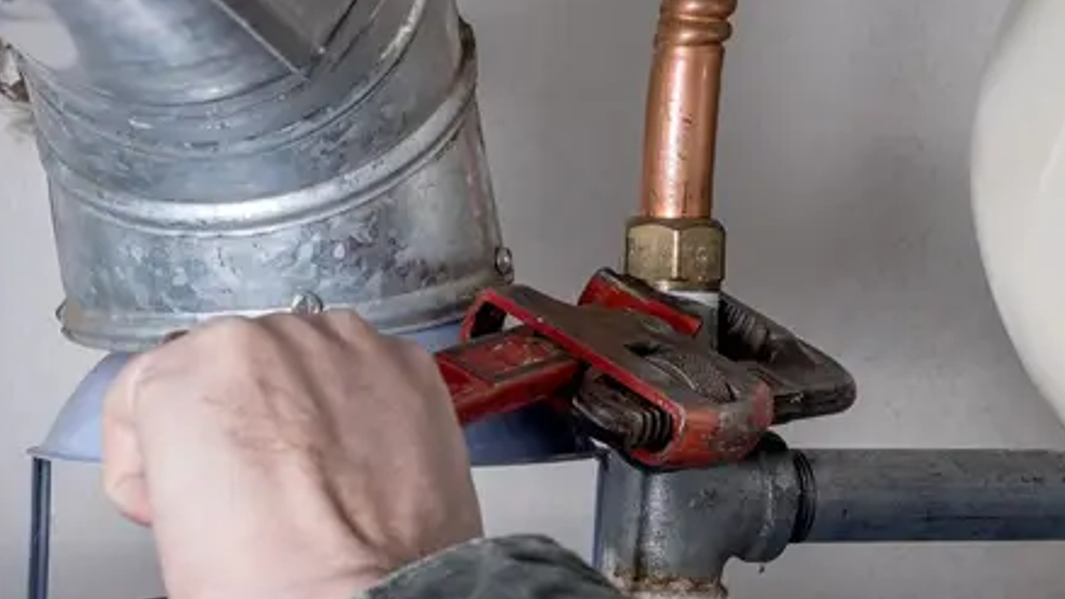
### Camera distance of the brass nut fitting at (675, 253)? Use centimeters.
101.3 cm, roughly.

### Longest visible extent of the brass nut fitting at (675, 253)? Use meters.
I make the brass nut fitting at (675, 253) about 0.030 m.

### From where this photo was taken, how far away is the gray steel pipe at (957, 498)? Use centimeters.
The gray steel pipe at (957, 498) sits about 98.7 cm away.

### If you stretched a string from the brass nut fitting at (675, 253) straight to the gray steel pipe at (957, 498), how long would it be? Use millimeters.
Approximately 114 mm.

